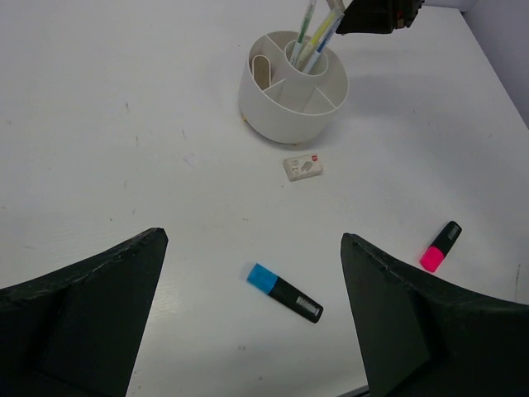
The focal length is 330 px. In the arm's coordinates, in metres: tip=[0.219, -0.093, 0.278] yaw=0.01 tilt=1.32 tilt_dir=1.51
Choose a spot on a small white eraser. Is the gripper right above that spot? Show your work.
Small white eraser: at (302, 167)
Where the gripper would land: (197, 304)
Offset right in the picture ≈ 0.131 m
Offset up in the picture ≈ 0.199 m
Picture right, in the arm's axes = (cos(yaw), sin(yaw)) = (cos(0.01), sin(0.01)) = (1.000, 0.010)
Picture up, in the arm's axes = (-sin(yaw), cos(yaw)) = (-0.010, 1.000)
Move = offset right × picture right + offset up × picture up = 0.131 × (1.000, 0.010) + 0.199 × (-0.010, 1.000) = (0.129, 0.200) m
Goal = tip + move = (0.219, -0.093) + (0.129, 0.200) = (0.348, 0.107) m
Length of the move = √(0.129² + 0.200²) = 0.238 m
Lined up (within 0.02 m)? 0.238 ≥ 0.02, so no
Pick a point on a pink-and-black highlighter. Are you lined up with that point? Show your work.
Pink-and-black highlighter: at (438, 251)
Where the gripper would land: (197, 304)
Offset right in the picture ≈ 0.351 m
Offset up in the picture ≈ 0.090 m
Picture right, in the arm's axes = (cos(yaw), sin(yaw)) = (cos(0.01), sin(0.01)) = (1.000, 0.010)
Picture up, in the arm's axes = (-sin(yaw), cos(yaw)) = (-0.010, 1.000)
Move = offset right × picture right + offset up × picture up = 0.351 × (1.000, 0.010) + 0.090 × (-0.010, 1.000) = (0.350, 0.094) m
Goal = tip + move = (0.219, -0.093) + (0.350, 0.094) = (0.569, 0.001) m
Length of the move = √(0.350² + 0.094²) = 0.362 m
Lined up (within 0.02 m)? 0.362 ≥ 0.02, so no
